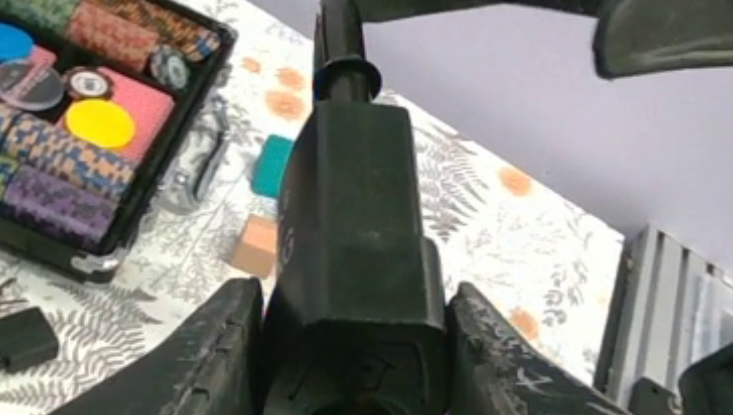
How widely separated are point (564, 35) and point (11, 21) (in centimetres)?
48.8

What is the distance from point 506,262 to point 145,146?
0.326 metres

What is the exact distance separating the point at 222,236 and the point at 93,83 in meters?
0.156

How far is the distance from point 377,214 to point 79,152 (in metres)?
0.498

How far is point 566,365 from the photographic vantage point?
2.339 ft

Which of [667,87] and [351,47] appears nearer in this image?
[351,47]

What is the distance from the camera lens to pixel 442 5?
24.3 centimetres

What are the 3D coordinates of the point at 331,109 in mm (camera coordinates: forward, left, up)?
(146, 6, 17)

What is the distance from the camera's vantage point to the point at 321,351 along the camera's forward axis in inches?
4.85

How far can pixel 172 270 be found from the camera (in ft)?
2.015

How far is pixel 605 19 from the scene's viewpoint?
16.7 cm

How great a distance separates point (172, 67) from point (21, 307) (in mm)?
246

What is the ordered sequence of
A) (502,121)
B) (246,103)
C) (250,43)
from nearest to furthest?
(246,103), (250,43), (502,121)

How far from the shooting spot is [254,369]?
129mm

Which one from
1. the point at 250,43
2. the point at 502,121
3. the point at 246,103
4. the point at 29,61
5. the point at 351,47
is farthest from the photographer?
the point at 502,121

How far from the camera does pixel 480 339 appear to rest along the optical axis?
0.113 meters

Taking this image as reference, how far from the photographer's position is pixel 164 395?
0.093 m

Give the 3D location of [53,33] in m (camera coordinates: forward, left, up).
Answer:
(0.684, 0.250, 0.139)

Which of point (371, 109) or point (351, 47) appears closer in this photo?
point (371, 109)

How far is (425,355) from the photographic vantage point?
12.4cm

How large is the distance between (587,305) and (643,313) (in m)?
0.062

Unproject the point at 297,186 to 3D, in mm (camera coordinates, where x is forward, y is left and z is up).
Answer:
(144, 12, 4)
